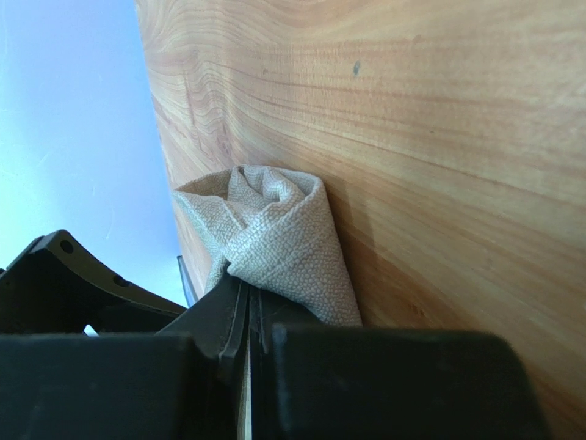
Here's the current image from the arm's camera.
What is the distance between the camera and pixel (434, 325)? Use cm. I'd say 7.6 cm.
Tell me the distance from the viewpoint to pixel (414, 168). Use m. About 0.072 m.
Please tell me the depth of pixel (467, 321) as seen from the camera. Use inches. The depth is 2.7 in.
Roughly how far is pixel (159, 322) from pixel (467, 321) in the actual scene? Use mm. Approximately 161 mm.
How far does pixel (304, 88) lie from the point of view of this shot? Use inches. The camera is 4.1 in from pixel (304, 88).
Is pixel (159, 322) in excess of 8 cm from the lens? yes
